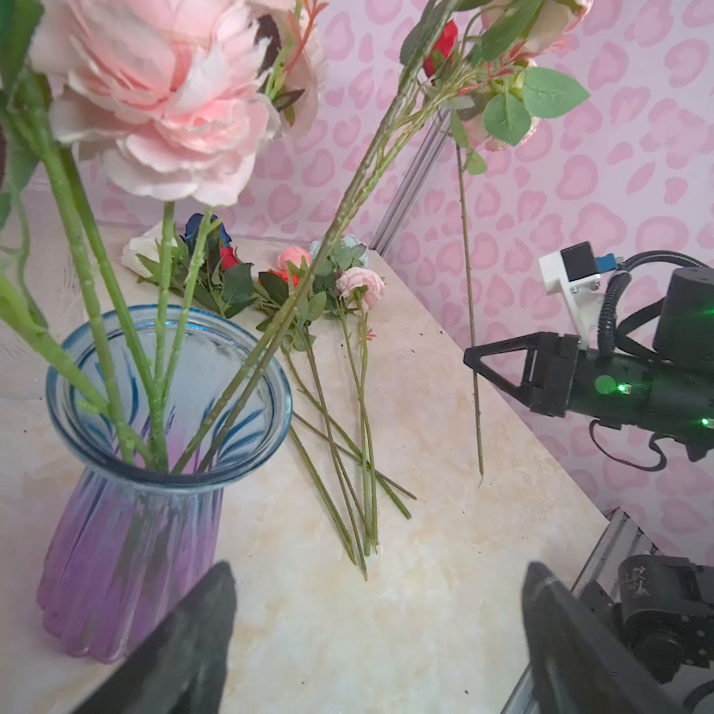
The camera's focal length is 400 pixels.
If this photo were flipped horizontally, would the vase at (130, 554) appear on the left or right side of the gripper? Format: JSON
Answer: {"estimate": "right"}
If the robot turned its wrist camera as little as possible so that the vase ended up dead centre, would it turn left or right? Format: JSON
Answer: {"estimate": "left"}
